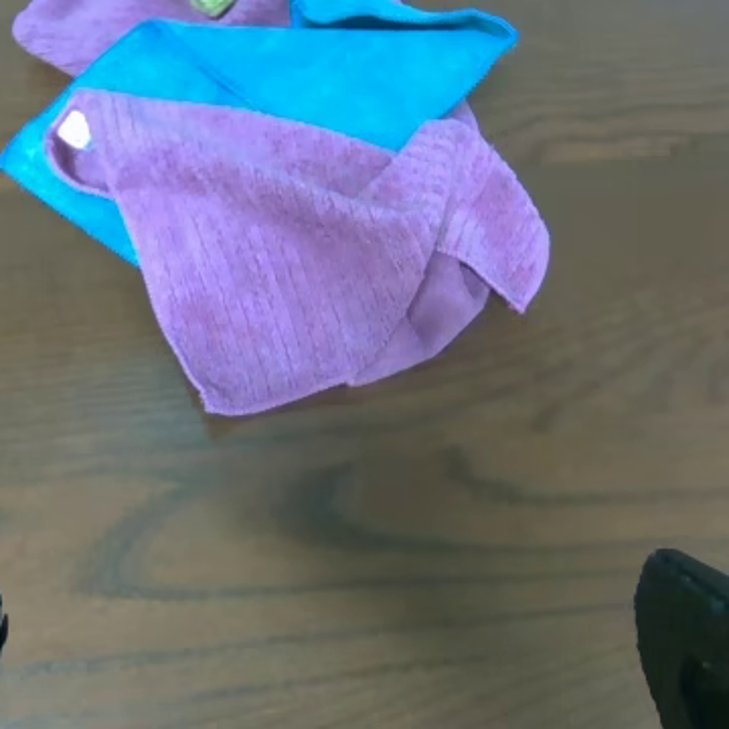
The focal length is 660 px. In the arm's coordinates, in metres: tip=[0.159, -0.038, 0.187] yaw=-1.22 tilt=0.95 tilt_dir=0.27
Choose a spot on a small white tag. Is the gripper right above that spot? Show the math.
Small white tag: pixel (73, 130)
Spot straight below the gripper: (254, 684)
Gap right in the image: about -0.116 m
Gap up in the image: about 0.274 m
Image right, in the arm's axes = (cos(yaw), sin(yaw)) = (cos(-1.22), sin(-1.22)) = (0.344, -0.939)
Image up, in the arm's axes = (-sin(yaw), cos(yaw)) = (0.939, 0.344)
Move = gap right * image right + gap up * image up = -0.116 * (0.344, -0.939) + 0.274 * (0.939, 0.344) = (0.217, 0.203) m
Target = tip + move = (0.159, -0.038) + (0.217, 0.203) = (0.376, 0.165) m
Length of the move = sqrt(0.217^2 + 0.203^2) = 0.297 m
Lined up (within 0.02 m)? 0.297 >= 0.02, so no
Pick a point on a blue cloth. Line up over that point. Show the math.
Blue cloth: pixel (375, 63)
Spot straight below the gripper: (254, 684)
Gap right in the image: about 0.053 m
Gap up in the image: about 0.328 m
Image right, in the arm's axes = (cos(yaw), sin(yaw)) = (cos(-1.22), sin(-1.22)) = (0.344, -0.939)
Image up, in the arm's axes = (-sin(yaw), cos(yaw)) = (0.939, 0.344)
Move = gap right * image right + gap up * image up = 0.053 * (0.344, -0.939) + 0.328 * (0.939, 0.344) = (0.326, 0.063) m
Target = tip + move = (0.159, -0.038) + (0.326, 0.063) = (0.485, 0.025) m
Length of the move = sqrt(0.326^2 + 0.063^2) = 0.332 m
Lined up already (within 0.02 m)? 0.332 >= 0.02, so no
